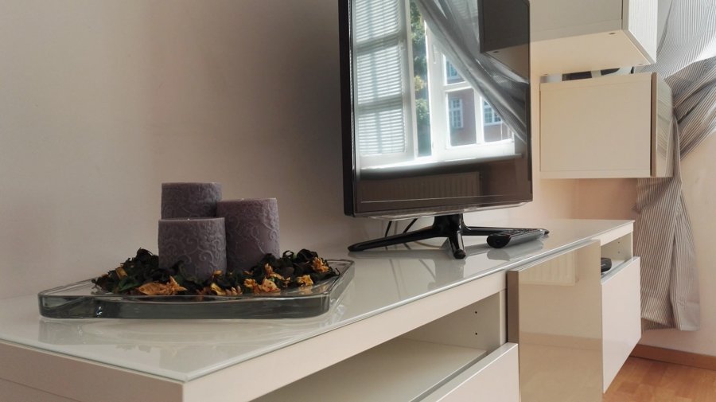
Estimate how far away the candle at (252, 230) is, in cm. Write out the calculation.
Edges: (246, 199), (246, 269)
Real size ≈ 8.5 cm
Size in pixels = 269 - 199 = 70 px
Focal length ≈ 510 px
Depth = focal length · real size / size in pixels = 510 · 8.5 / 70 = 61.9 cm
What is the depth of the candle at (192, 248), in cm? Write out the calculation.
Edges: (157, 247), (226, 247)
Real size ≈ 7.6 cm
Size in pixels = 226 - 157 = 69 px
Depth = focal length · real size / size in pixels = 510 · 7.6 / 69 = 56.2 cm
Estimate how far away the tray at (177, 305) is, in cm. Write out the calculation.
Edges: (40, 314), (347, 285)
Real size ≈ 37.4 cm
Size in pixels = √((347 - 40)² + (314 - 285)²) = 308 px
Depth = focal length · real size / size in pixels = 510 · 37.4 / 308 = 61.9 cm
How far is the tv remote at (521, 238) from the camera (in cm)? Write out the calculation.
Edges: (487, 243), (547, 230)
Real size ≈ 13.6 cm
Size in pixels = √((547 - 487)² + (243 - 230)²) = 61 px
Depth = focal length · real size / size in pixels = 510 · 13.6 / 61 = 113.7 cm
